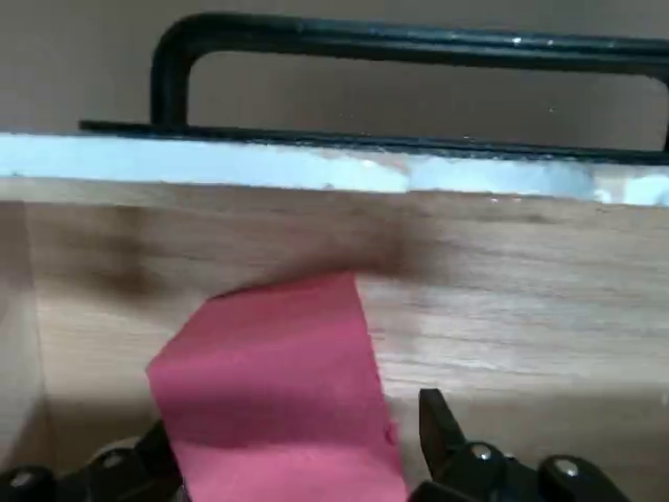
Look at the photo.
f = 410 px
Q: how far is the hand from the red bag at (277, 397) at the finger tips
1) 4.8 centimeters 2) 7.2 centimeters
A: 1
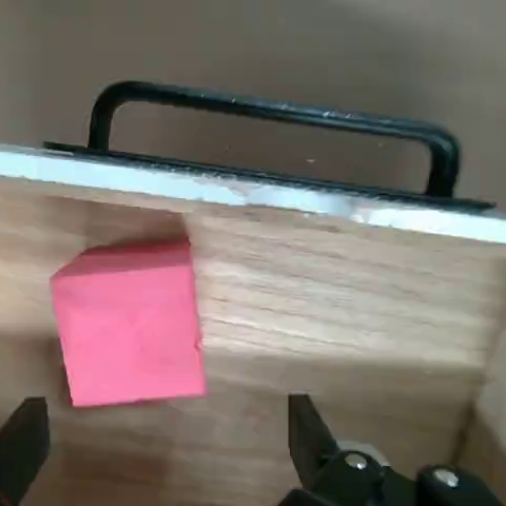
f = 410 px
Q: how far is the hand from the red bag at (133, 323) at the finger tips
1) 5.1 centimeters 2) 2.1 centimeters 3) 1.3 centimeters 4) 3.3 centimeters
A: 4
